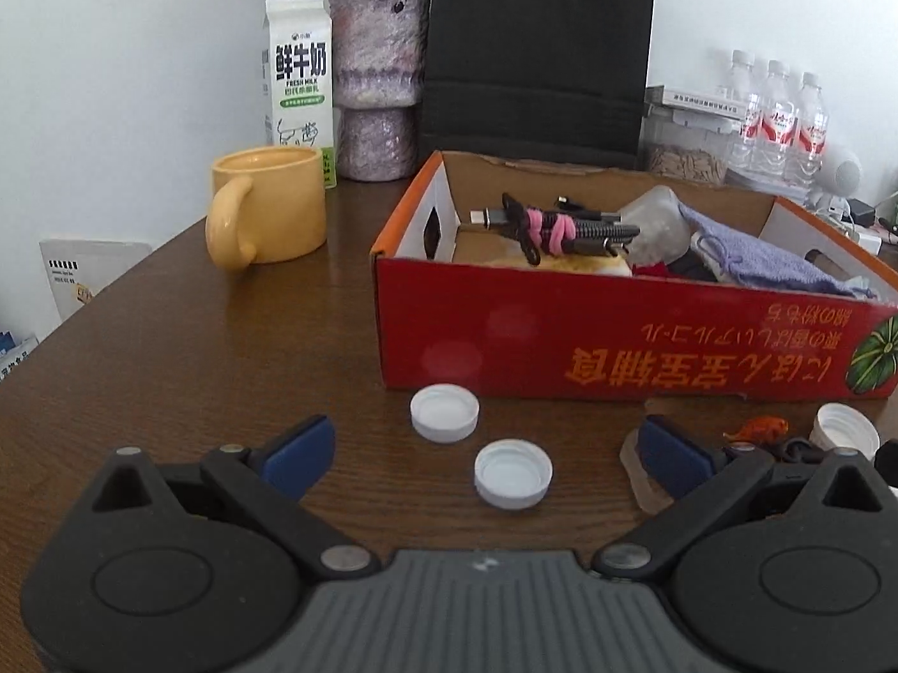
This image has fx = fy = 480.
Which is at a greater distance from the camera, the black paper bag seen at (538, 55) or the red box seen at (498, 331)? black paper bag
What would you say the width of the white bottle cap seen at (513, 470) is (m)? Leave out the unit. 0.030
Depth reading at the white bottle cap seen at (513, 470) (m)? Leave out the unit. 0.176
